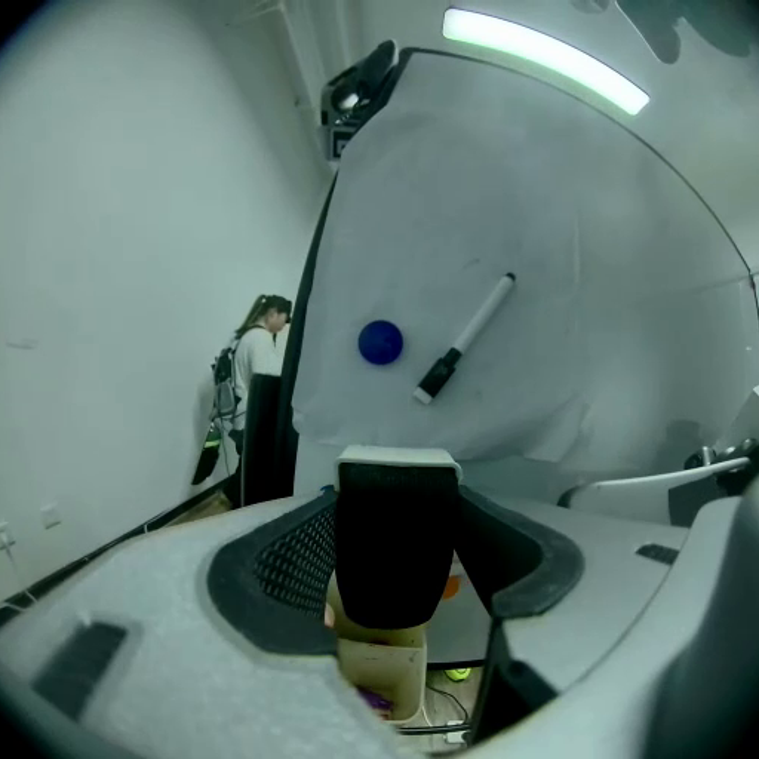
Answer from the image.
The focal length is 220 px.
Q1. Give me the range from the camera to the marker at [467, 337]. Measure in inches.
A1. 5.7 inches

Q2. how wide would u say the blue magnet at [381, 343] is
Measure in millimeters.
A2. 29 millimeters

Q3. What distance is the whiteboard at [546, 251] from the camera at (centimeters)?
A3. 14.4 centimeters

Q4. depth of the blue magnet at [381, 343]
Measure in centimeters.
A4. 14.5 centimeters

